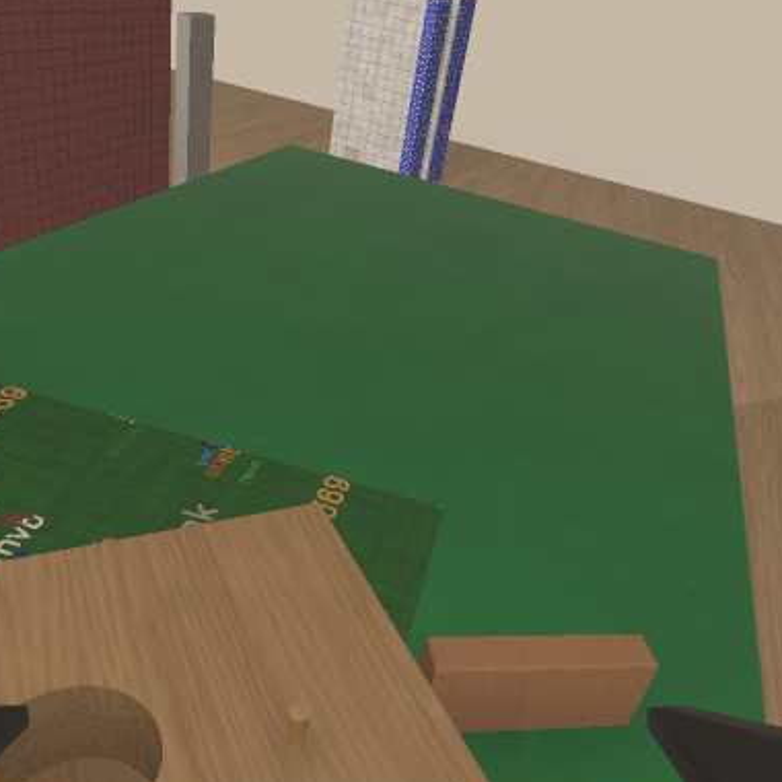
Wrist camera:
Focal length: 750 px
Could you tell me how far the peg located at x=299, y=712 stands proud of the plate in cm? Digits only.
1.0
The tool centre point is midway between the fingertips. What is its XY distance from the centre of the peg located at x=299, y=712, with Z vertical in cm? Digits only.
2.2
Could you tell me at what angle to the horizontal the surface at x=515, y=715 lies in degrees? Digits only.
90
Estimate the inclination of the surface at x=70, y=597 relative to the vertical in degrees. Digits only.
90
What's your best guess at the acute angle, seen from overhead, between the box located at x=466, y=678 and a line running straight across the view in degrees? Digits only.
9
